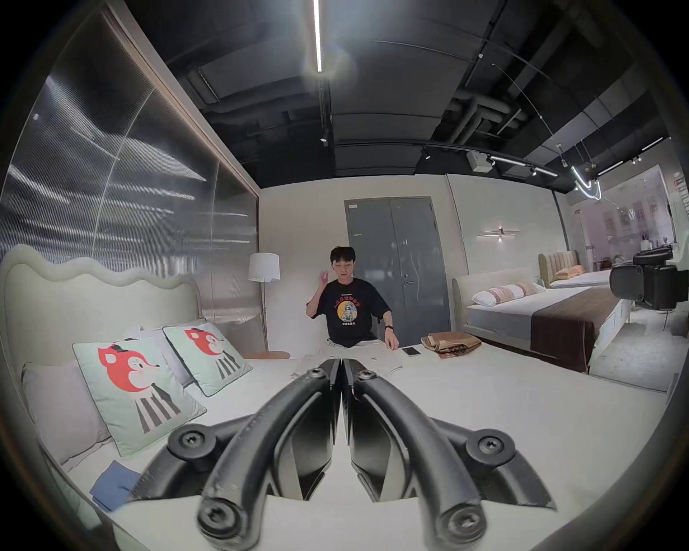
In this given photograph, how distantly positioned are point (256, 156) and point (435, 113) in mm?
3080

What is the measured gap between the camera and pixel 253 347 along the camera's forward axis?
2297mm

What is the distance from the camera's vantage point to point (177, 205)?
3.950 feet

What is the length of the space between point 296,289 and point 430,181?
112.12 inches

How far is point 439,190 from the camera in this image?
10.143 feet

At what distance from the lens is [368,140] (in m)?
2.25

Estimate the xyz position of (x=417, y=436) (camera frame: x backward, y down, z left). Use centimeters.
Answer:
(-4.9, 5.1, -2.3)

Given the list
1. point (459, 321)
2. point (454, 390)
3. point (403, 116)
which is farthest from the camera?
point (459, 321)

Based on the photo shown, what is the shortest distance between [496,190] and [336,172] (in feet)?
10.32

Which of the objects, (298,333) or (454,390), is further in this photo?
(298,333)

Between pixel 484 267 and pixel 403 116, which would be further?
pixel 484 267

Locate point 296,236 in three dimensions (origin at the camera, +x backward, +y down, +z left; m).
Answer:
(-2.981, -0.576, 0.723)

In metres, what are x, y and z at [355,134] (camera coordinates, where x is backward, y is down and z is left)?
(-2.120, -1.729, -0.127)

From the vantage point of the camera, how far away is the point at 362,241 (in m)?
3.00

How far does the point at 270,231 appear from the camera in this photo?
9.807 ft

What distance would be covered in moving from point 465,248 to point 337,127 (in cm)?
266.0

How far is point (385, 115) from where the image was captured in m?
1.80

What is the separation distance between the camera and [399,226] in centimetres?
302.8

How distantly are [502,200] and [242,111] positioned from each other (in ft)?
15.73

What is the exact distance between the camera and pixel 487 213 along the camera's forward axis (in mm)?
3056

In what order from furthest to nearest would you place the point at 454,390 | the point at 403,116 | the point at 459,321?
the point at 459,321 > the point at 403,116 > the point at 454,390

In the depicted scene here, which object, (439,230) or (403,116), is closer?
(403,116)

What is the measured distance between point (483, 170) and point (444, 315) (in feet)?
9.84
